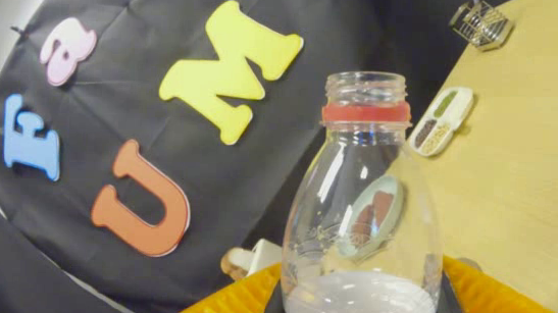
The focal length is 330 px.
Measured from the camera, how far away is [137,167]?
88.7 cm

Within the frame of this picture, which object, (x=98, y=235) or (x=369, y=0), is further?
(x=98, y=235)

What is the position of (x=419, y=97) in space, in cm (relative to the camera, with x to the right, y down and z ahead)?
(34.5, -16.8, 76.3)

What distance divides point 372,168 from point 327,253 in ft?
0.11

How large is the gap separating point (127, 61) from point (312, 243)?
0.96 m

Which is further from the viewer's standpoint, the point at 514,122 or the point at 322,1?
the point at 322,1

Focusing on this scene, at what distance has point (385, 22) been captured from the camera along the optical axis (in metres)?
0.77

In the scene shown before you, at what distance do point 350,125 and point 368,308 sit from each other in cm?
6.5

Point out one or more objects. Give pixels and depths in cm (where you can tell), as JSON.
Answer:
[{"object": "round disc", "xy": [372, 218], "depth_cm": 9.3}, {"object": "little wire holder", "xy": [478, 21]}, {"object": "small white compartment dish", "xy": [441, 119], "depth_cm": 56.2}]

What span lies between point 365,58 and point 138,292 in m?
1.04

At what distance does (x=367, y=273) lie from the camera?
92 mm

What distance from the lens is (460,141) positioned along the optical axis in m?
0.49

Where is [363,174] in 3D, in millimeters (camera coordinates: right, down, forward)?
(25, 6, 96)

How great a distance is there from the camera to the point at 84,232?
0.93 m

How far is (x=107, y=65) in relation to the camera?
883mm

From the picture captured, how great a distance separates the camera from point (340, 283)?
3.69 inches

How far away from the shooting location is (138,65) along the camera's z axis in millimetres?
869

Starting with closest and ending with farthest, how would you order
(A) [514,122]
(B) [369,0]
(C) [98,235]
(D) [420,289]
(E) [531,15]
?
(D) [420,289]
(A) [514,122]
(E) [531,15]
(B) [369,0]
(C) [98,235]
